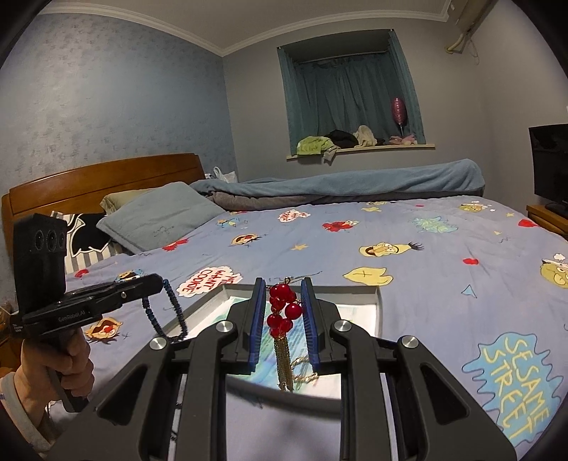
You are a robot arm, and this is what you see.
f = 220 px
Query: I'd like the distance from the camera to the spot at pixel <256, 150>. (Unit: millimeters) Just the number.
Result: 2432
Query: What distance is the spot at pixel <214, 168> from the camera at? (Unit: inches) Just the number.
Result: 84.2
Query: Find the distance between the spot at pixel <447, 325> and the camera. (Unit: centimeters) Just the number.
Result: 20.6
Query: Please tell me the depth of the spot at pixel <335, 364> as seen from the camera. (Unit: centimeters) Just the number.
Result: 6.4
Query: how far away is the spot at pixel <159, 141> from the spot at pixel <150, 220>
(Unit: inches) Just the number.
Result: 38.6
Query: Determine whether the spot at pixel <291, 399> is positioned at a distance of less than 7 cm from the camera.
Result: No.
